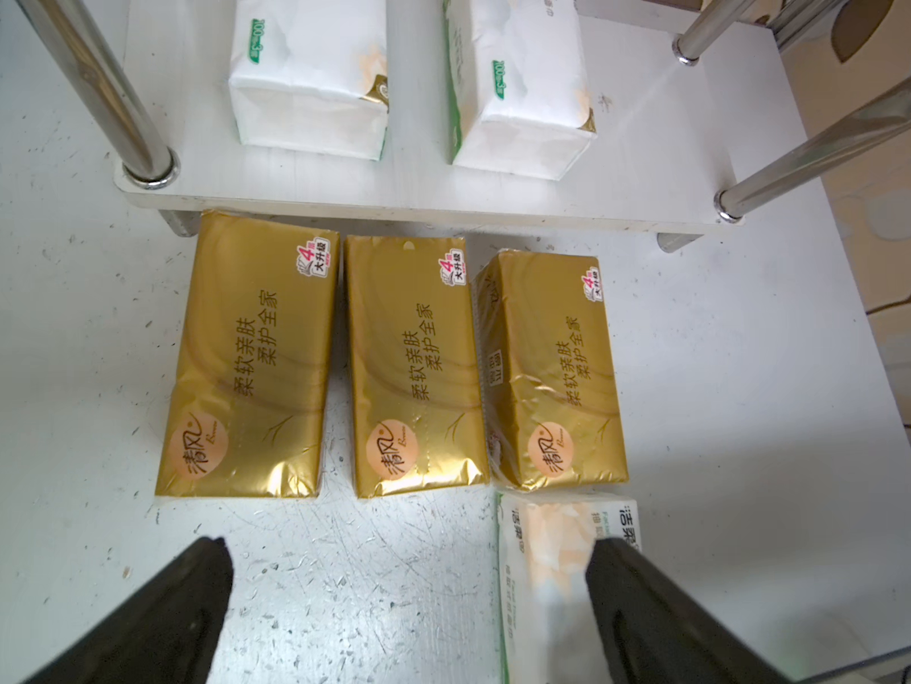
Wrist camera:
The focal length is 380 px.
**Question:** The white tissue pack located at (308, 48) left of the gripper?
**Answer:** yes

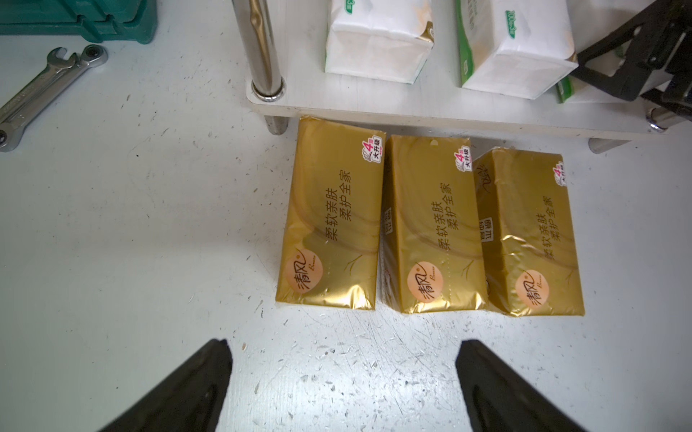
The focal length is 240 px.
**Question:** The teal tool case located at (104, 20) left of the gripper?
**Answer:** yes

